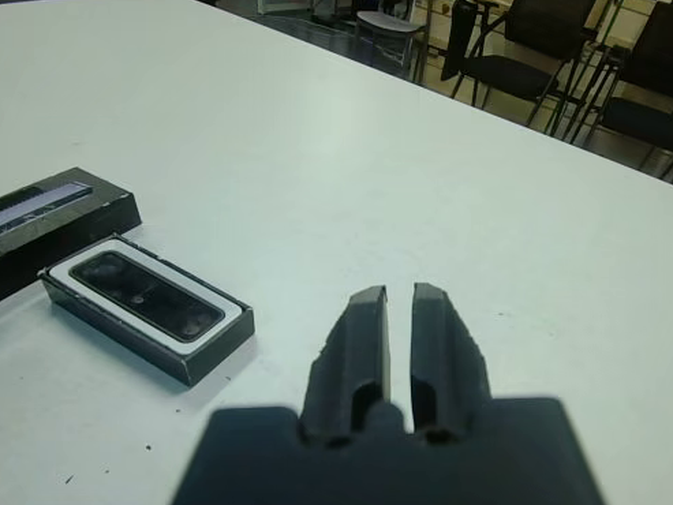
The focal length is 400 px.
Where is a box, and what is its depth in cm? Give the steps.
Location: (160, 311)
Endpoints: (64, 260), (231, 353)
Size in the image = sqrt((231 - 64)^2 + (353 - 260)^2) = 191 px
Real size ≈ 10.7 cm
Depth = focal length * real size / size in the image = 400 * 10.7 / 191 = 22.4 cm
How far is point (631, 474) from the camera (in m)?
0.227
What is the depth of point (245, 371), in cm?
22.3
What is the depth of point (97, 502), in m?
0.166
